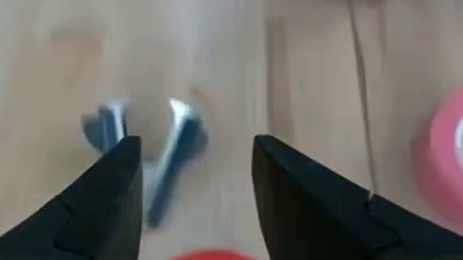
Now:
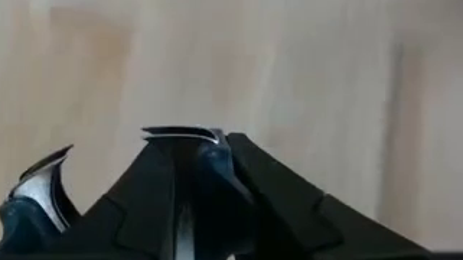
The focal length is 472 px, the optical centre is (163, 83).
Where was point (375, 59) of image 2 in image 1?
[255, 31]
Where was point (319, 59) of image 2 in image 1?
[221, 35]
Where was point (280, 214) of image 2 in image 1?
on the gripper
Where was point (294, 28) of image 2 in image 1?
[204, 20]
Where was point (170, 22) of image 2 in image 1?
[127, 28]
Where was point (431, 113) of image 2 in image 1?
[293, 54]
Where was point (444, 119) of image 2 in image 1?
[301, 56]
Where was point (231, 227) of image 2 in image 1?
on the gripper
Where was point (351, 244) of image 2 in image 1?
on the gripper
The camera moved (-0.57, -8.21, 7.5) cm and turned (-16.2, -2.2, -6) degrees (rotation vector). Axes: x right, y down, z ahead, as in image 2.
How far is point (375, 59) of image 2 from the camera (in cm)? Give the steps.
In image 1: (255, 31)
Lens distortion: small
With the camera's turn undone = (255, 31) rotated by (16.2, 2.2, 6) degrees = (294, -101)
Shift in y = -101 − 59 = -160 px
Pixels from centre = -101 − 83 = -184 px
Depth = (focal length × move down − pixels from centre × move ahead) / shift = (472 × (-8.21) − (-184) × 7.5) / (-160) = (-3875.12 − (-1380)) / (-160) = -2495.12 / (-160) = 15.6 cm
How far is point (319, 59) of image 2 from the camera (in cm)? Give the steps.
In image 1: (221, 35)
Lens distortion: small
With the camera's turn undone = (221, 35) rotated by (16.2, 2.2, 6) degrees = (257, -100)
Shift in y = -100 − 59 = -159 px
Pixels from centre = -100 − 83 = -183 px
Depth = (focal length × move down − pixels from centre × move ahead) / shift = (472 × (-8.21) − (-183) × 7.5) / (-159) = (-3875.12 − (-1372.5)) / (-159) = -2502.62 / (-159) = 15.7 cm
